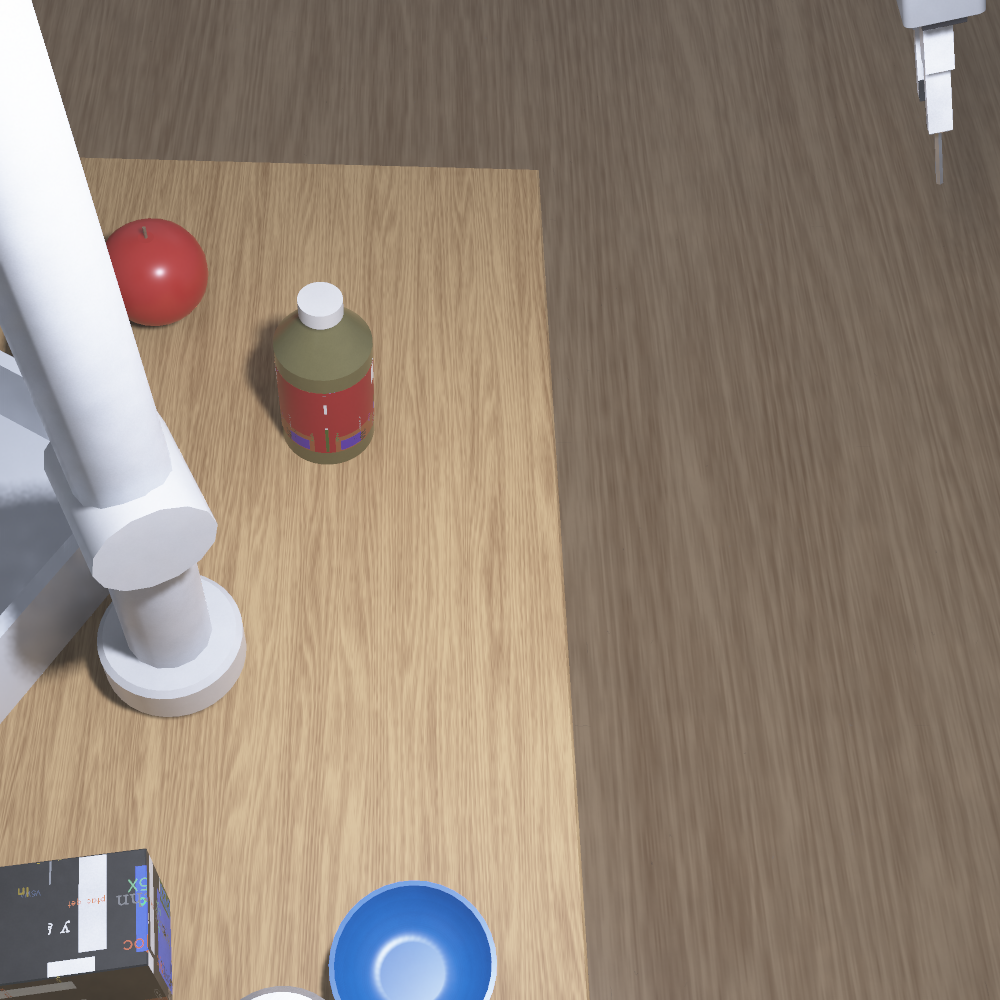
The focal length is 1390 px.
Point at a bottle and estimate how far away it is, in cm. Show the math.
Location: (325, 377)
Opposite edges: (276, 374), (373, 372)
Apparent size = sqrt((373 - 276)^2 + (374 - 372)^2) = 97 px
Physical size ≈ 6.6 cm
Depth = focal length * physical size / apparent size = 1390 * 6.6 / 97 = 94.6 cm
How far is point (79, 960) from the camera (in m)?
0.717
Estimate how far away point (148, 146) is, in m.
2.016
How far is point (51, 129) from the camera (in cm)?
52.2
